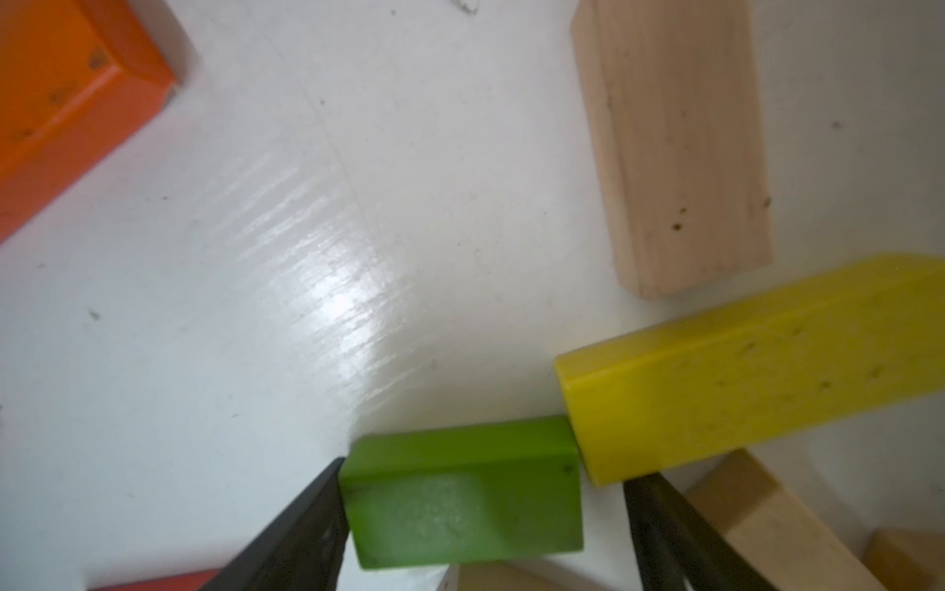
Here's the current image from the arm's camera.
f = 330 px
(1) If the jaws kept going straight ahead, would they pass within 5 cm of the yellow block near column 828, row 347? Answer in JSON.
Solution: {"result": false}
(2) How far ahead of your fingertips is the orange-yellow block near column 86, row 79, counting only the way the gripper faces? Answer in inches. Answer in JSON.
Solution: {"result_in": 0.4}
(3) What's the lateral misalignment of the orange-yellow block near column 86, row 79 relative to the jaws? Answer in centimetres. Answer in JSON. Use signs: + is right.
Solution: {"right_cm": -7.5}
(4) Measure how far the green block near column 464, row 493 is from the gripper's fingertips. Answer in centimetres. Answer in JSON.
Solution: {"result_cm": 1.3}
